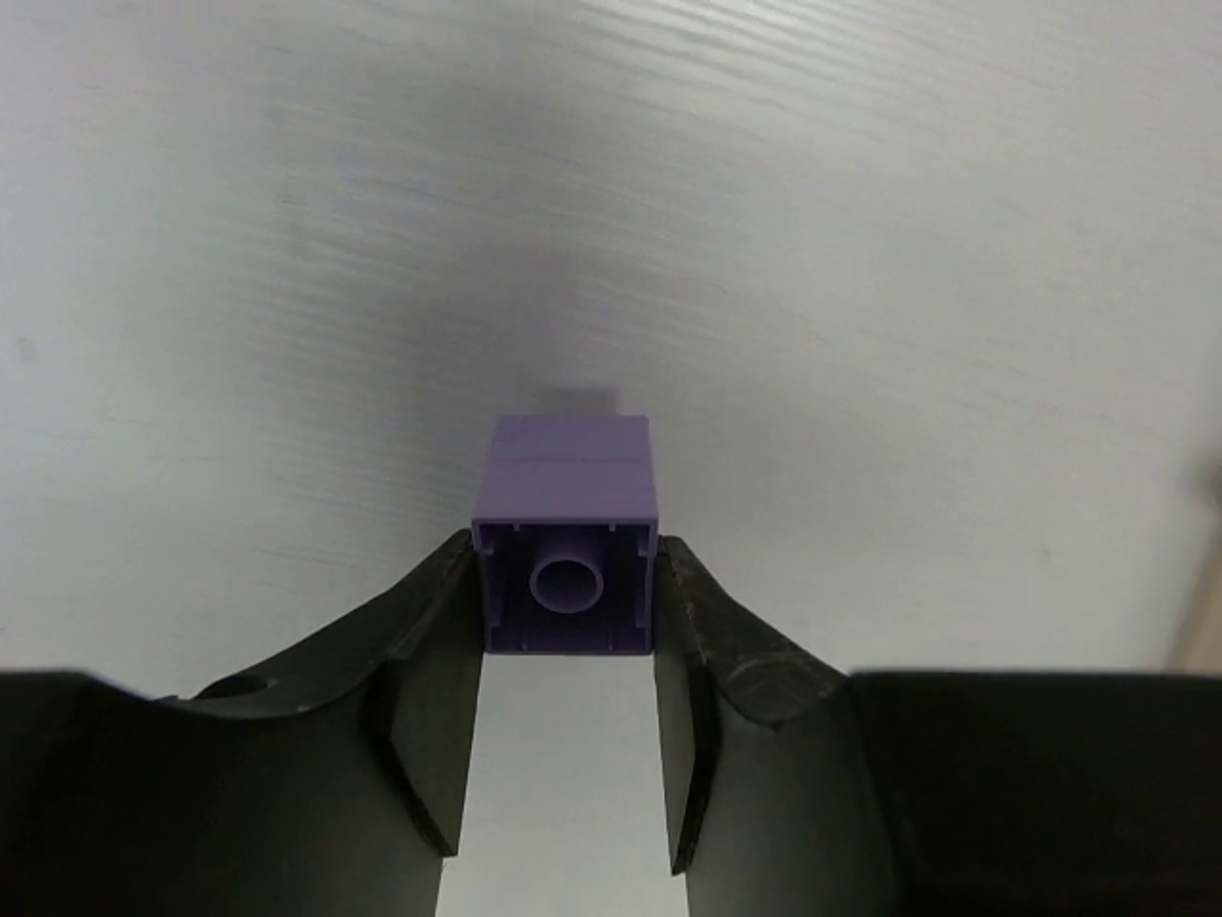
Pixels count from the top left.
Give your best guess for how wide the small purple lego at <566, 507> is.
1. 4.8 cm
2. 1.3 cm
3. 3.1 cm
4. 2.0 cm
3.
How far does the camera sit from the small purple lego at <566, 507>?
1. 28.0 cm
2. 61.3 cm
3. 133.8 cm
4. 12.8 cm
4.
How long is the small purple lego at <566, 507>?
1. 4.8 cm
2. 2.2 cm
1.
